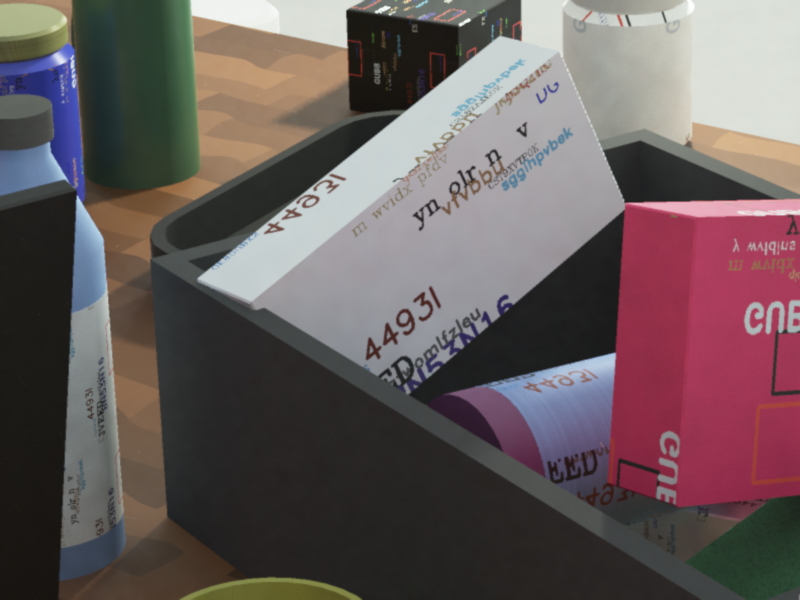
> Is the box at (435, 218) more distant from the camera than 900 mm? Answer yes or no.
yes
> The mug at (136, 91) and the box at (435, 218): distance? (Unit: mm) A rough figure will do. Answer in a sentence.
In the real scene, the mug at (136, 91) and the box at (435, 218) are separated by 441 mm, point to point.
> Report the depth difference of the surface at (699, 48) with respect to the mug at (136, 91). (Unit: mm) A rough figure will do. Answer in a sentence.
Subtracting the depth of the mug at (136, 91) from that of the surface at (699, 48) gives 2342 mm.
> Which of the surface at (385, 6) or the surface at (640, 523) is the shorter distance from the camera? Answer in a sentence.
Of the surface at (385, 6) and the surface at (640, 523), the one in front from the camera's view is the surface at (640, 523).
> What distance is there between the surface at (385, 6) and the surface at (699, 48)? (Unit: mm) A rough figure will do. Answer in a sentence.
From the surface at (385, 6) to the surface at (699, 48) it is 2274 mm.
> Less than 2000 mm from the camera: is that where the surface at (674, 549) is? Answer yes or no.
yes
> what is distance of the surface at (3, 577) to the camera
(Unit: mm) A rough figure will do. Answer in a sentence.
In camera coordinates, the surface at (3, 577) has a depth of 1043 mm.
